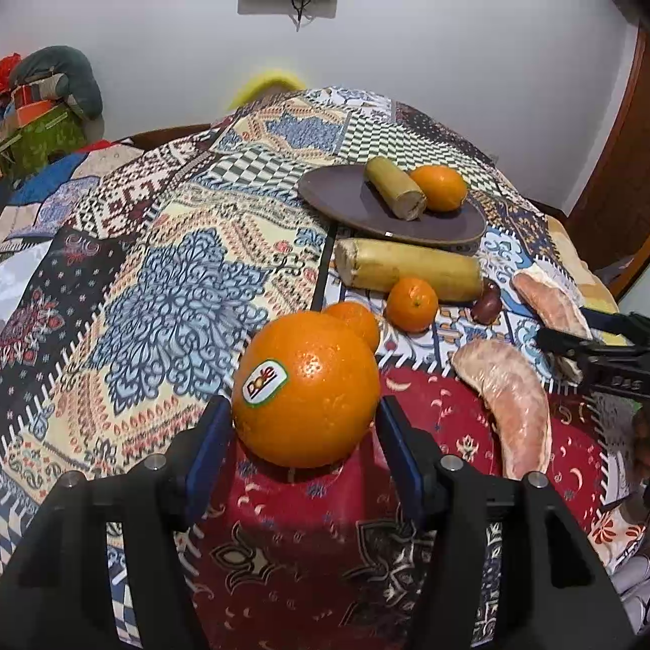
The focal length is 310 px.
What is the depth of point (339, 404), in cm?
10.4
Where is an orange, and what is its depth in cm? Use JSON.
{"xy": [306, 390], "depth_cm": 10.2}
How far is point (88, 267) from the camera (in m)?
0.232
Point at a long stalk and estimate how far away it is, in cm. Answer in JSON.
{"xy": [412, 272], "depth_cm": 19.7}
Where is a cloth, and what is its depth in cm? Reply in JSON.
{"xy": [166, 312], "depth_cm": 16.4}
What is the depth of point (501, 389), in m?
0.149
